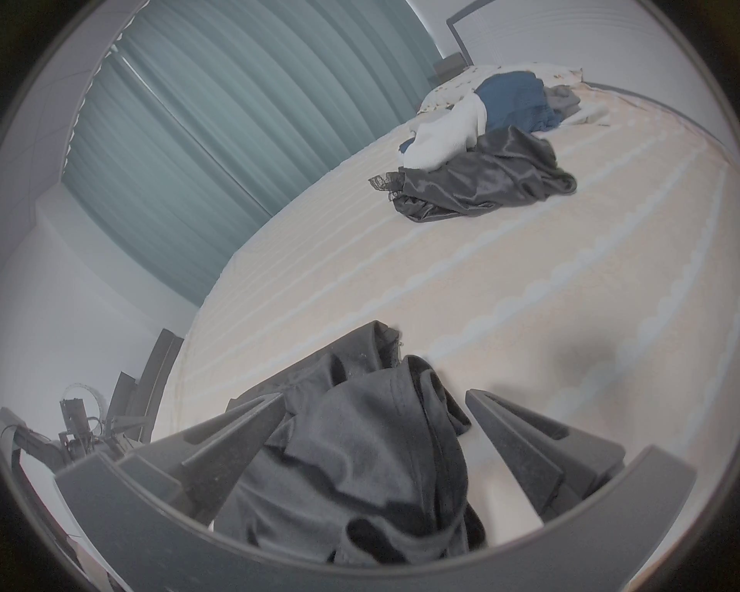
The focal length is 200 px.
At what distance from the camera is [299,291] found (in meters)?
0.333

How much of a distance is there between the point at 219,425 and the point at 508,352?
163 mm

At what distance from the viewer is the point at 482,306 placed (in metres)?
0.148

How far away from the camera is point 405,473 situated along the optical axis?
89 millimetres

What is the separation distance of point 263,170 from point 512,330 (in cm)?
168.0

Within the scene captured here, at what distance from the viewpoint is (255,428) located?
6.4 centimetres

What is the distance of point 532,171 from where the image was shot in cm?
14.8

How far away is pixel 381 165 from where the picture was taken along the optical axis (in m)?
0.522

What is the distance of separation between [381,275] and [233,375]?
1.044ft

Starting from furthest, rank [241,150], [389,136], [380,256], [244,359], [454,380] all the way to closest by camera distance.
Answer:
[241,150] > [389,136] > [244,359] > [380,256] > [454,380]

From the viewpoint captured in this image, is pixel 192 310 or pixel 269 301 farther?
pixel 192 310

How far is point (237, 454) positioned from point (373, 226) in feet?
1.065

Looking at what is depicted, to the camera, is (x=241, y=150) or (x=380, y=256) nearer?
(x=380, y=256)

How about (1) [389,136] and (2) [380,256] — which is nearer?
(2) [380,256]

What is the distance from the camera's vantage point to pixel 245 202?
1.335m

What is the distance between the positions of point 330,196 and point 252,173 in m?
1.105

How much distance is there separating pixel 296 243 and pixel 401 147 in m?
0.340

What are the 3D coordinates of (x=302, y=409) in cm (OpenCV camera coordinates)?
(-6.3, 10.6, 16.7)

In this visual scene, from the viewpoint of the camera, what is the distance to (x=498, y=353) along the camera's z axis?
0.400 feet

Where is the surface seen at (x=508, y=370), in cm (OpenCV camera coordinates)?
(9.2, 4.9, 11.2)

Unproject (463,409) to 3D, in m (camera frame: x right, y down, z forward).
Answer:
(0.062, 0.074, 0.113)

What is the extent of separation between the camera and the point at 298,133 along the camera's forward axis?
1069mm

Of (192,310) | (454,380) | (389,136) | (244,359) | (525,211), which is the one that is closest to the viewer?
(454,380)
